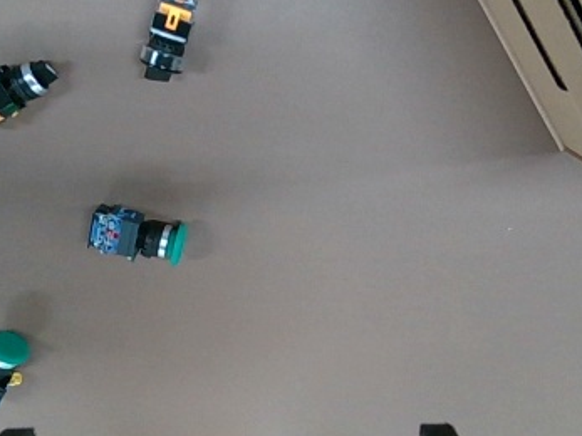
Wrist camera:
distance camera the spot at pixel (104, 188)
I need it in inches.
Looking through the camera, the spot at pixel (104, 188) is about 21.8 in away.

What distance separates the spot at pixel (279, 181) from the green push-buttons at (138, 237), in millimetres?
A straight line from the spot at pixel (279, 181) to the green push-buttons at (138, 237) would be 129 mm long.

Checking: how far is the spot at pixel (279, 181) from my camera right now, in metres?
The camera sees the spot at pixel (279, 181) at a depth of 0.562 m.

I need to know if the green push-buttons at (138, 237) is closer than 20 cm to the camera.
no

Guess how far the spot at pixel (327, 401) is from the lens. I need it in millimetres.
Seen from the camera, the spot at pixel (327, 401) lies at a depth of 642 mm.

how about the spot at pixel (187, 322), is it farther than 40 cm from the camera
yes

